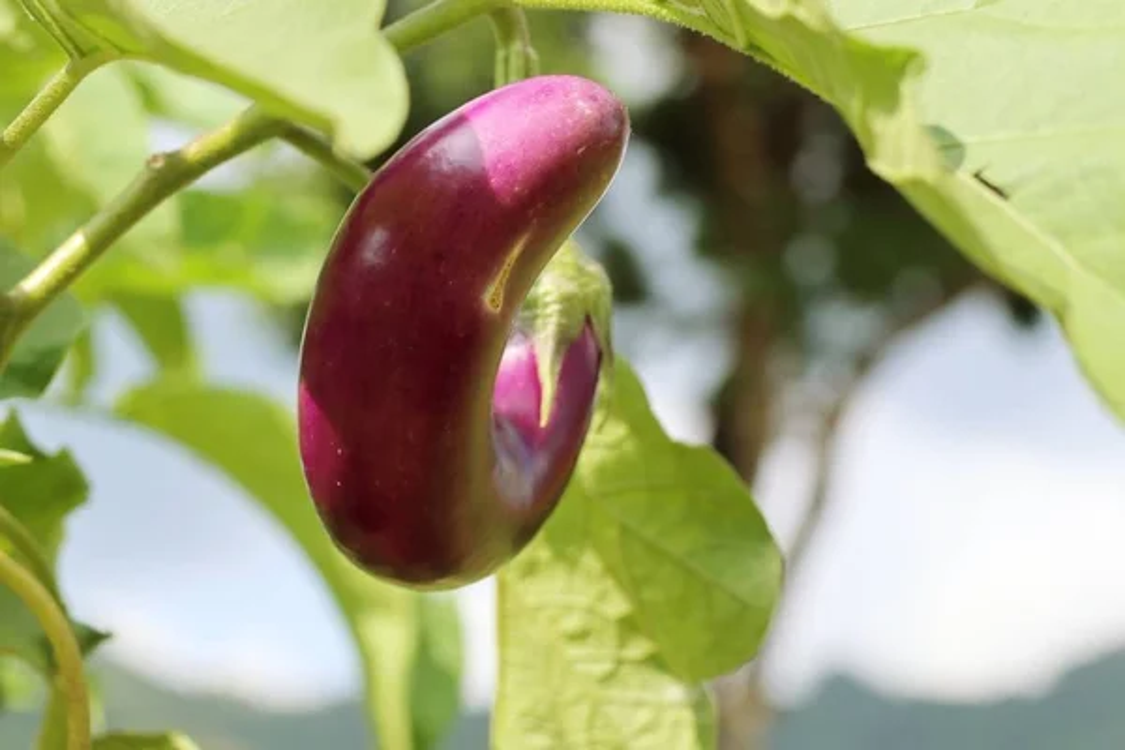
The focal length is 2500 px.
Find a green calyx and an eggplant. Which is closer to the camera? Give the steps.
Green calyx: pixel (567, 315), depth: about 63.8 cm
Eggplant: pixel (456, 338), depth: about 56.0 cm
Comparison: 56.0 < 63.8
Closer to the camera: eggplant
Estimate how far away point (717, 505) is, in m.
0.750
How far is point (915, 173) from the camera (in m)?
0.444
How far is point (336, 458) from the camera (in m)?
0.571
